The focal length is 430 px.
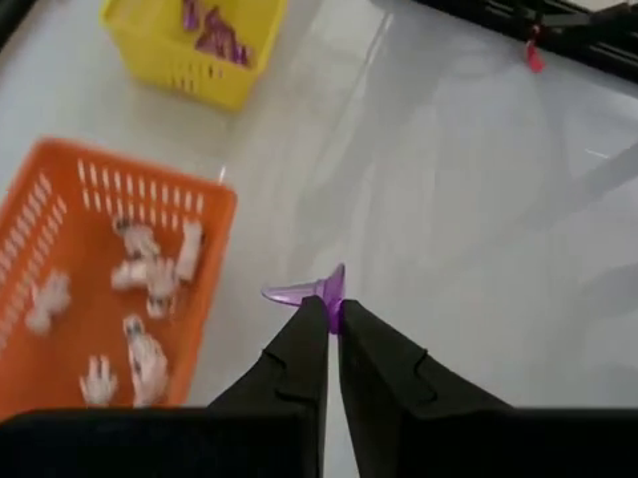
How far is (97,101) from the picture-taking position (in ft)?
1.01

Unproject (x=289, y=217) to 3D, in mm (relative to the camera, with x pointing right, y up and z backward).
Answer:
(-22, 16, -314)

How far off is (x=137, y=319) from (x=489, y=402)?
228 millimetres

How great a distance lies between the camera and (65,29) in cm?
32.6

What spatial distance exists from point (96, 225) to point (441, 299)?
0.24 m

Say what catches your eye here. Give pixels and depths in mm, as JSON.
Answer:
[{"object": "orange basket", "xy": [25, 299], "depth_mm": 231}, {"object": "yellow basket", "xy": [194, 55], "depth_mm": 283}]

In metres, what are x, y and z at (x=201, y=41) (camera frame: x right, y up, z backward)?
(-0.097, 0.163, -0.350)

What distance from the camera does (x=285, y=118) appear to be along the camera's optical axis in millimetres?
350

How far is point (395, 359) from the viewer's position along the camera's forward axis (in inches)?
2.89

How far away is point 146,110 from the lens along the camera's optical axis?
12.46 inches

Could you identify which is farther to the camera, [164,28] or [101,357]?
[164,28]

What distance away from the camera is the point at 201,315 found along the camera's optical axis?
8.44 inches

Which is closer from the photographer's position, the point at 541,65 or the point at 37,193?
the point at 37,193

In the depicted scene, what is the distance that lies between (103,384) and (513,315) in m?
0.29

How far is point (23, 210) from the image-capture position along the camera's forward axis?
21.7 cm

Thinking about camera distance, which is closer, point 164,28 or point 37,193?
point 37,193

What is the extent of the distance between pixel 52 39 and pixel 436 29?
14.20 inches

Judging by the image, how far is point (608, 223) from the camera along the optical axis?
40.4 centimetres
